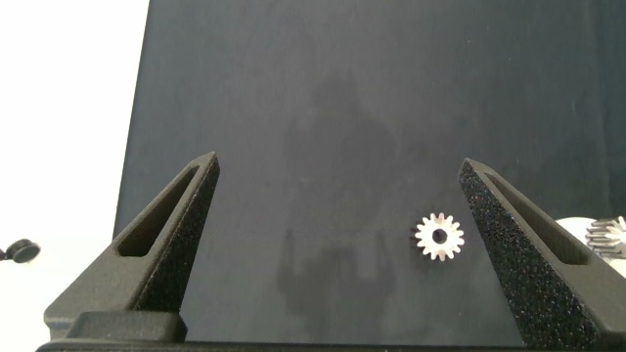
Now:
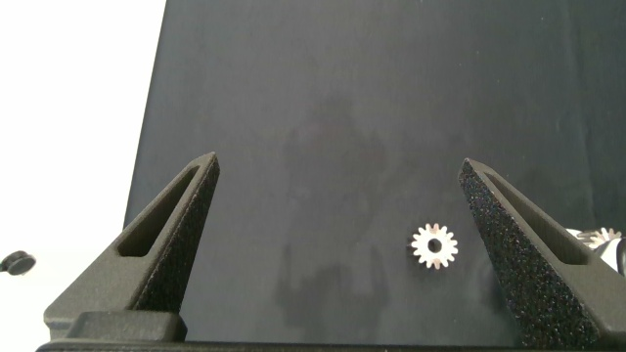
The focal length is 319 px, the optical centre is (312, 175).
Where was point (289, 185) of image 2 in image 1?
[286, 173]
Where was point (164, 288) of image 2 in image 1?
on the gripper
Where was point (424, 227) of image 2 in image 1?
[428, 217]
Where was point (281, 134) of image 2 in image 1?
[277, 119]
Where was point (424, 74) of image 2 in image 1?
[430, 52]
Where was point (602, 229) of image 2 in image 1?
[619, 218]
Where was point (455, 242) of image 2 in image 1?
[461, 233]
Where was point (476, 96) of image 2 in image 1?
[486, 75]
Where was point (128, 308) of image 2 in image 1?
on the gripper
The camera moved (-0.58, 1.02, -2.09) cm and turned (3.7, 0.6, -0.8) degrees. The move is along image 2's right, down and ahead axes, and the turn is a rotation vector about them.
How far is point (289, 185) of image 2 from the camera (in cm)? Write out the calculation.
In image 1: (286, 173)
Lens distortion: small
Without the rotation = (286, 173) rotated by (-3.7, -0.6, 0.8) degrees = (282, 193)
Shift in y = 193 − 185 = 8 px, too small to triangulate
Estimated depth ≈ 42.0 cm
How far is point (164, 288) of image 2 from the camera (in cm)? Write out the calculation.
In image 1: it moves with the camera, so can't triangulate
Estimated depth ≈ 7.8 cm
